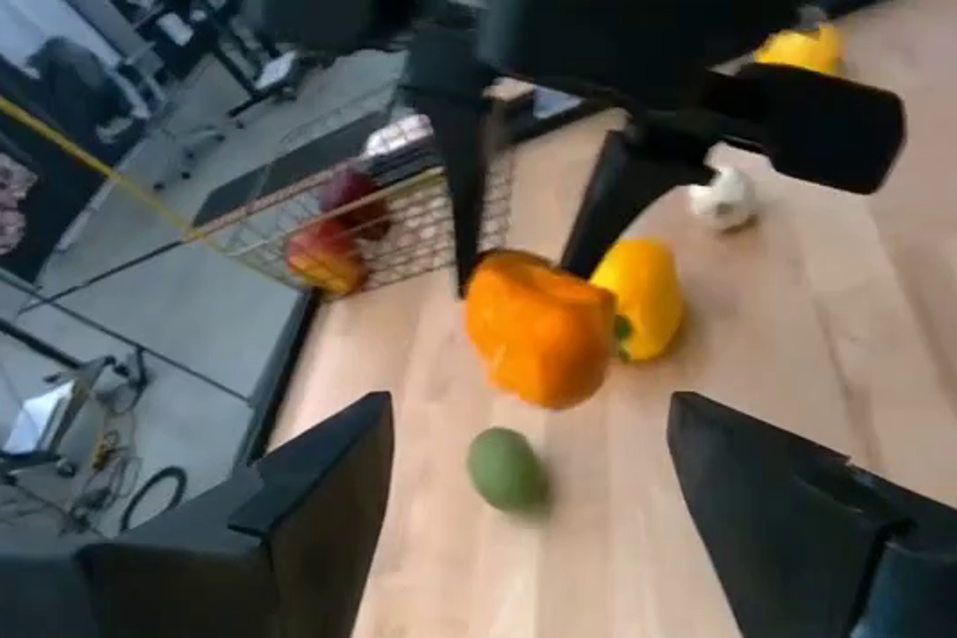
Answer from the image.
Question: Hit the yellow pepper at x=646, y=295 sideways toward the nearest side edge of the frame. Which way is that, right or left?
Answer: Right

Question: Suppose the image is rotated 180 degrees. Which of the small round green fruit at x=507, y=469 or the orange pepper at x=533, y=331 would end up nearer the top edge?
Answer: The small round green fruit

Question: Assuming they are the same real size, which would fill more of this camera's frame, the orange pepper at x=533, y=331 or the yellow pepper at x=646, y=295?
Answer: The orange pepper

